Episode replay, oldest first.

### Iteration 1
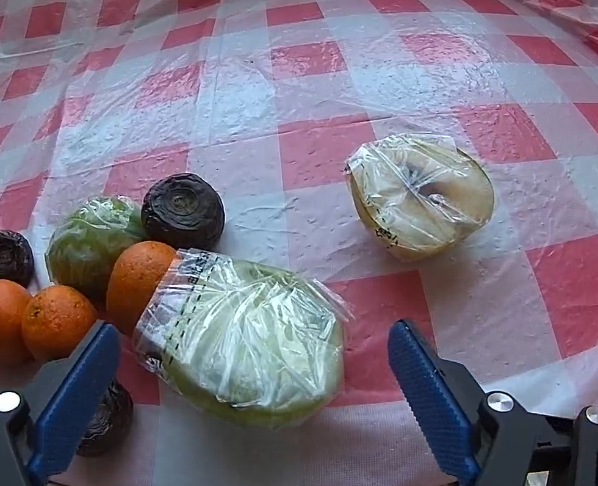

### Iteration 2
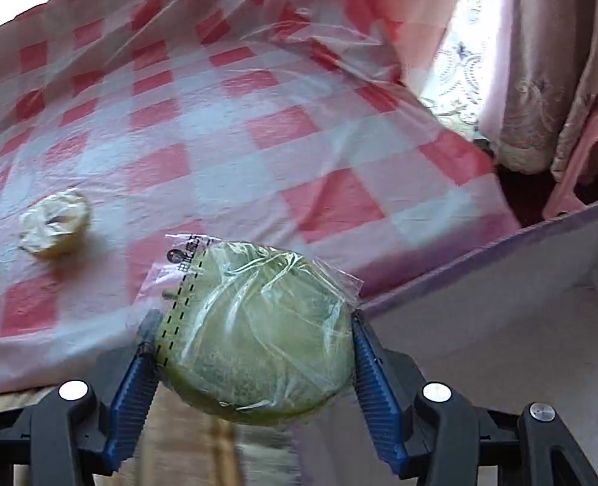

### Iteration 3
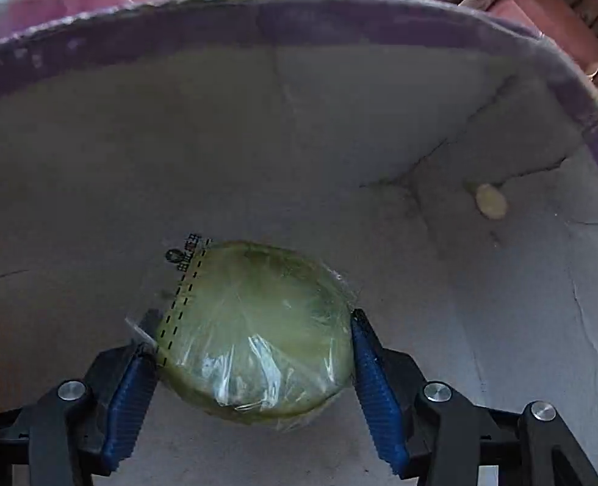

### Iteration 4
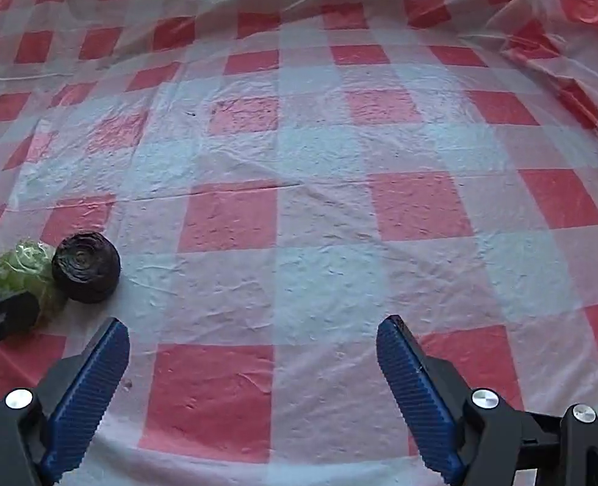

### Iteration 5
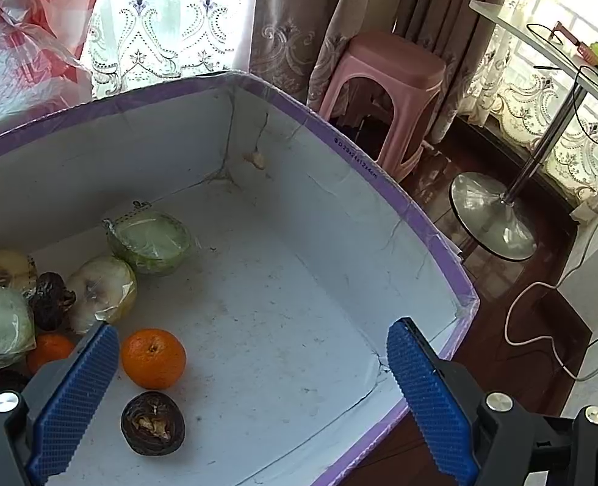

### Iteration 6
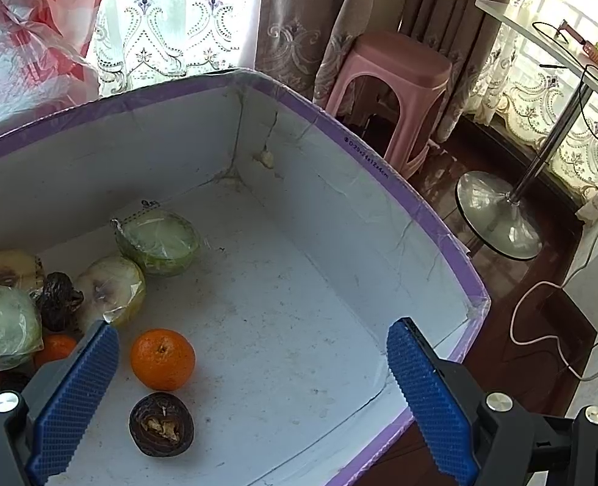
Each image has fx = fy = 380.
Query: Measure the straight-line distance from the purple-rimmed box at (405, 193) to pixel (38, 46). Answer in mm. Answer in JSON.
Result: {"estimate_mm": 341}
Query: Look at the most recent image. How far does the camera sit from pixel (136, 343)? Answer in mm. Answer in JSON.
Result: {"estimate_mm": 218}
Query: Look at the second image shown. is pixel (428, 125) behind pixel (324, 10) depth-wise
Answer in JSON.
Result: {"estimate": false}
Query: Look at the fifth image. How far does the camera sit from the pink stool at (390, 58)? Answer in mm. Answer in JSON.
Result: {"estimate_mm": 937}
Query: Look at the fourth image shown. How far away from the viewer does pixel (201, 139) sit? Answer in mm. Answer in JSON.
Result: {"estimate_mm": 274}
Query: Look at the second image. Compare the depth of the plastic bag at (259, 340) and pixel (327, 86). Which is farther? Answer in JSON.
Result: {"estimate": "pixel (327, 86)"}
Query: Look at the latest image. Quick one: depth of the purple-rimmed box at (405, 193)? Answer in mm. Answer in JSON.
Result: {"estimate_mm": 222}
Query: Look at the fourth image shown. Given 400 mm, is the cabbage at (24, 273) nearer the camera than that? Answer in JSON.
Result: {"estimate": true}
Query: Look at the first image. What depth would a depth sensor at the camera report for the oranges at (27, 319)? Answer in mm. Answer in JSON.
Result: {"estimate_mm": 129}
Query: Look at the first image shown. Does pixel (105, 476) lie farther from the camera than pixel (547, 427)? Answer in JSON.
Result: {"estimate": true}
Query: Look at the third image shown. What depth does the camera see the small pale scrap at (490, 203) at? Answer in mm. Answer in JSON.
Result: {"estimate_mm": 154}
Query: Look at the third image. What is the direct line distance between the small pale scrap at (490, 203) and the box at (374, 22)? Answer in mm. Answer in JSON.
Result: {"estimate_mm": 107}
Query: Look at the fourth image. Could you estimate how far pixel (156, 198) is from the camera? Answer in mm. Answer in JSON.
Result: {"estimate_mm": 236}
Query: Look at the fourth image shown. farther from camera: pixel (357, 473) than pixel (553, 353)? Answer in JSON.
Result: {"estimate": false}
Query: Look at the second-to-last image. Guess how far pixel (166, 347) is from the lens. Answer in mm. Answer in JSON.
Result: {"estimate_mm": 218}
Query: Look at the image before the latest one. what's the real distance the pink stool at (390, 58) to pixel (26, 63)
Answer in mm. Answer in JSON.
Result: {"estimate_mm": 929}
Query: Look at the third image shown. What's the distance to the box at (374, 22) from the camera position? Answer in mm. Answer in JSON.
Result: {"estimate_mm": 80}
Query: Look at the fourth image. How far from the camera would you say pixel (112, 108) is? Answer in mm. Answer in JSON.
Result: {"estimate_mm": 329}
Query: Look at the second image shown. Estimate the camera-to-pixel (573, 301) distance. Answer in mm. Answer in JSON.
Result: {"estimate_mm": 281}
